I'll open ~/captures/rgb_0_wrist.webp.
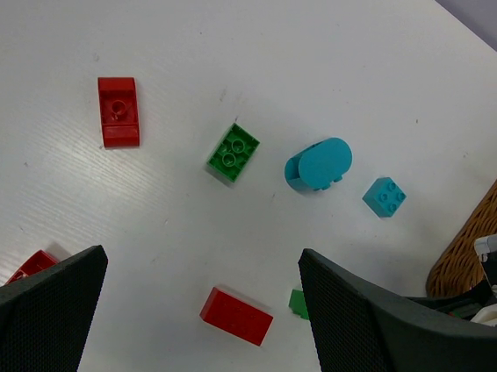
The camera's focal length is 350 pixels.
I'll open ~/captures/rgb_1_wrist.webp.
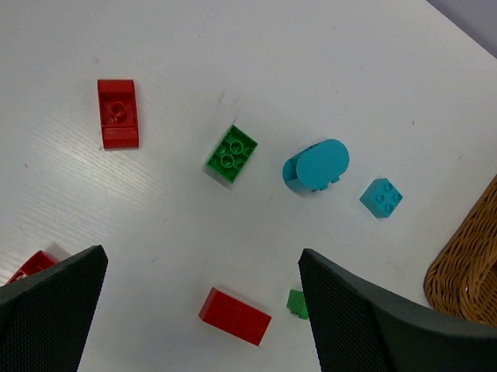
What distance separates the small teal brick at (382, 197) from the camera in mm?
Around 368 mm.
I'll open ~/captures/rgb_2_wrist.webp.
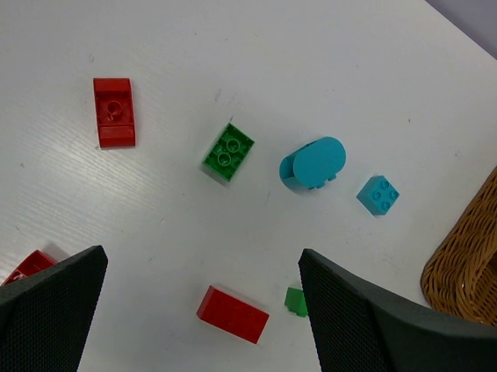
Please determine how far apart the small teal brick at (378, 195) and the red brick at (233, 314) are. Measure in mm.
About 201 mm.
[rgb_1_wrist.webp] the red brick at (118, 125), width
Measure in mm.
Just about 33 mm.
